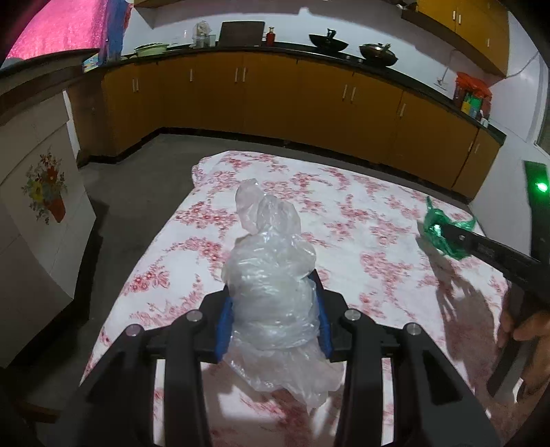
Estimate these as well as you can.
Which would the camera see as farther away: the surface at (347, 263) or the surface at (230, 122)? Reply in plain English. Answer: The surface at (230, 122), by depth.
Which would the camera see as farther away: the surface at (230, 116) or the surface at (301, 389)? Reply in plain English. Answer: The surface at (230, 116), by depth.
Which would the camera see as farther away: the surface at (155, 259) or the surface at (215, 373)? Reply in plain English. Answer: The surface at (155, 259), by depth.
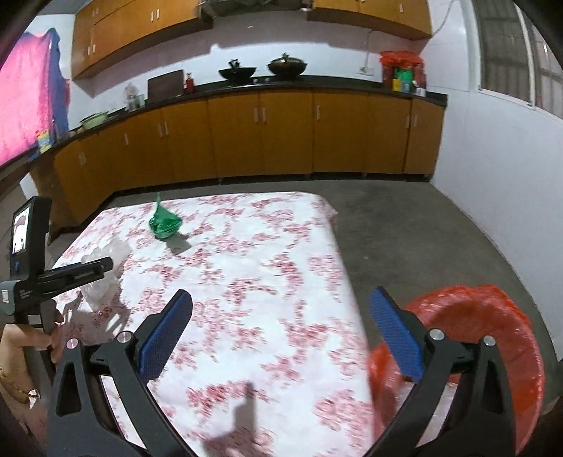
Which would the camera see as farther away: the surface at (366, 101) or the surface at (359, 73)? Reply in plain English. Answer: The surface at (359, 73), by depth.
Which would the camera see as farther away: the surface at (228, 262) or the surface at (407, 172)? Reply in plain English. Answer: The surface at (407, 172), by depth.
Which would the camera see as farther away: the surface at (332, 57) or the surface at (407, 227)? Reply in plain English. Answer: The surface at (332, 57), by depth.
